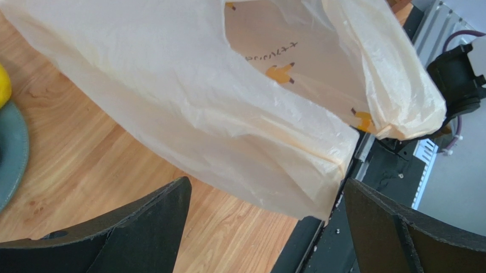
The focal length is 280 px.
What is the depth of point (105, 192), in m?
0.33
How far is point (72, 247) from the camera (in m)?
0.06
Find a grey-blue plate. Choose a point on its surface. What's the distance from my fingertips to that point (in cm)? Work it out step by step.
Where the fingertips would meet: at (267, 186), depth ≈ 14.9 cm
Grey-blue plate: at (10, 155), depth ≈ 29.2 cm
Forward = object depth − fingertip depth = 29.2 − 14.9 = 14.3 cm
Right of the fingertips ≈ -27.7 cm
Down from the fingertips ≈ -1.5 cm
Straight-line distance = √(forward² + right² + down²) = √(14.3² + (-27.7)² + (-1.5)²) = 31.2 cm
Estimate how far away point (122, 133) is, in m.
0.35
